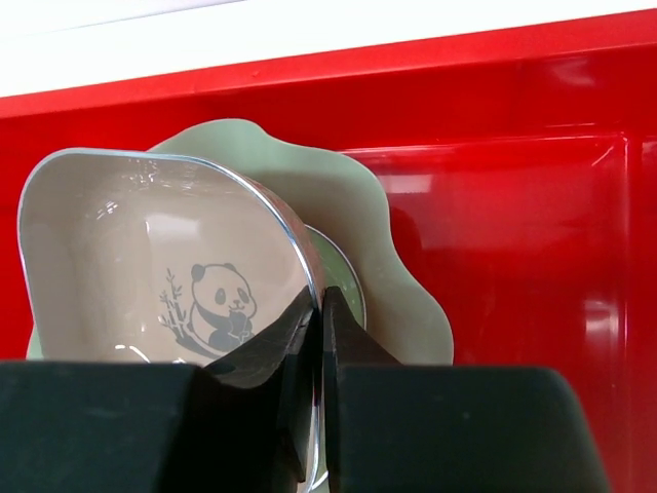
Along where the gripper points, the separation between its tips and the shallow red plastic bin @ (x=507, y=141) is ninety-six millimetres.
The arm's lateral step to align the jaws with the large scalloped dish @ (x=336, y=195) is five millimetres right.
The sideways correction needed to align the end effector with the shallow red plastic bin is ninety-four millimetres right.
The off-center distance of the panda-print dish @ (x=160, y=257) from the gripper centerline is seventy-six millimetres left.
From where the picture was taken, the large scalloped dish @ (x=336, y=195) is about one hundred eighty-one millimetres away.
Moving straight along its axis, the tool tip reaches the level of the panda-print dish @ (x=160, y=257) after thirty-two millimetres.
